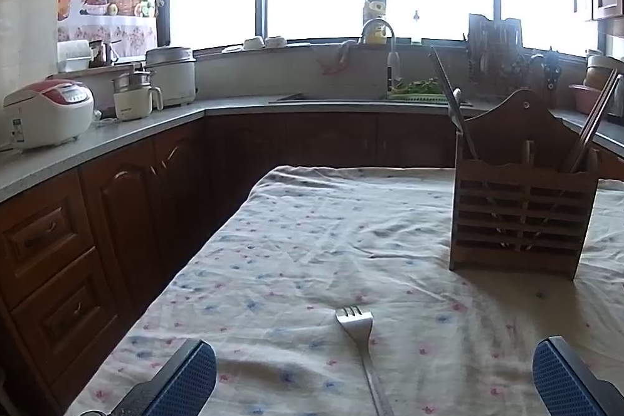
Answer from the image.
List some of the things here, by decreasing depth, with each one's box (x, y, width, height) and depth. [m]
silver faucet: [359, 17, 41, 75], 1.684 m
white pot: [147, 58, 48, 49], 1.586 m
white rice cooker: [145, 46, 51, 61], 1.554 m
white pot: [114, 87, 50, 34], 1.260 m
wooden utensil holder: [450, 90, 148, 189], 0.359 m

